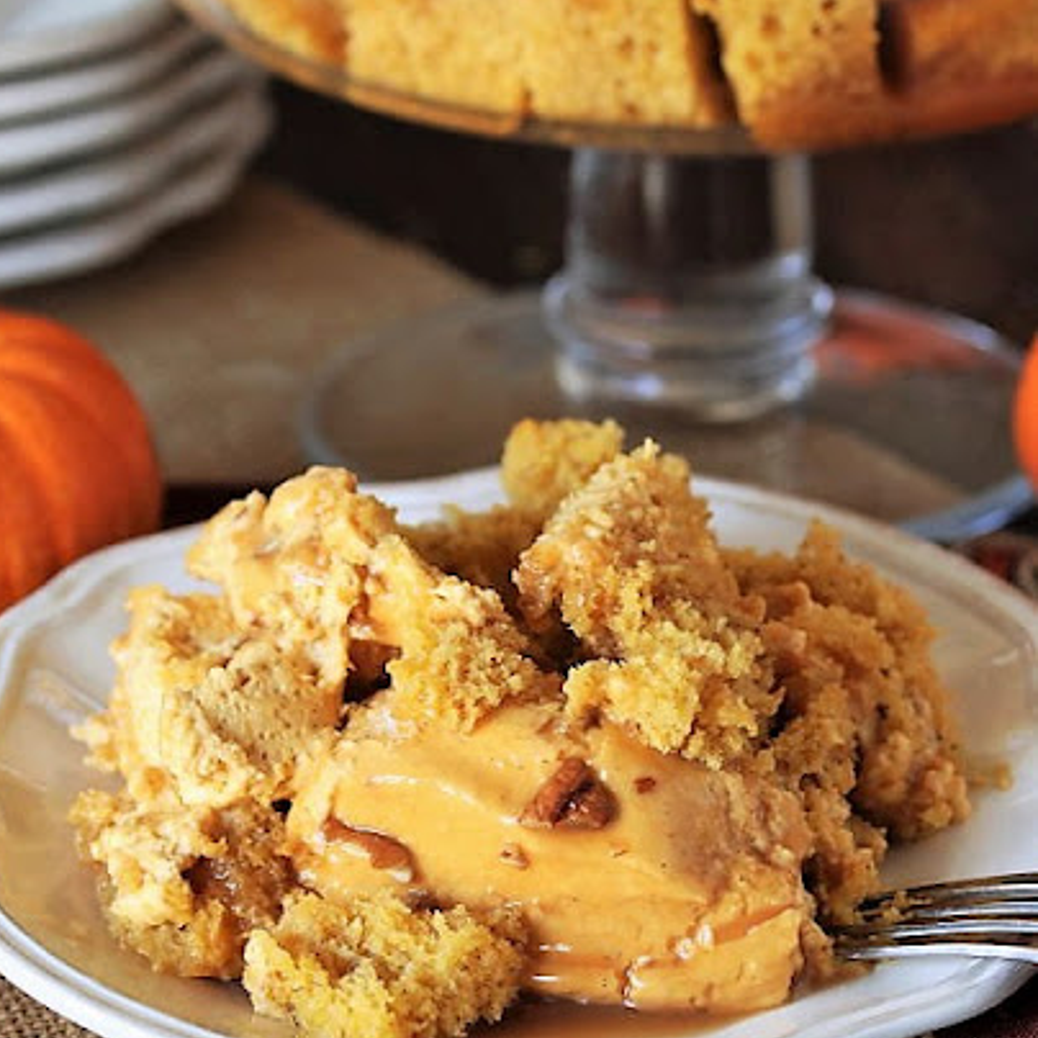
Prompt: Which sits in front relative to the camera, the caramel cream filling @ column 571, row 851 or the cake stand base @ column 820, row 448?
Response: The caramel cream filling is in front.

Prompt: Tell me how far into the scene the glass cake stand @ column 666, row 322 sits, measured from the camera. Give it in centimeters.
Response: Estimated at 97.6 centimeters.

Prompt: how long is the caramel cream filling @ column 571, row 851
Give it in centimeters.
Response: 8.7 centimeters or so.

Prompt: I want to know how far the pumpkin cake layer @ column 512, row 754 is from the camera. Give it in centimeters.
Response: I'd say 69.4 centimeters.

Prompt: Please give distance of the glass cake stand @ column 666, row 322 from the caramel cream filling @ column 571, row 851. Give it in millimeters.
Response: I'd say 304 millimeters.

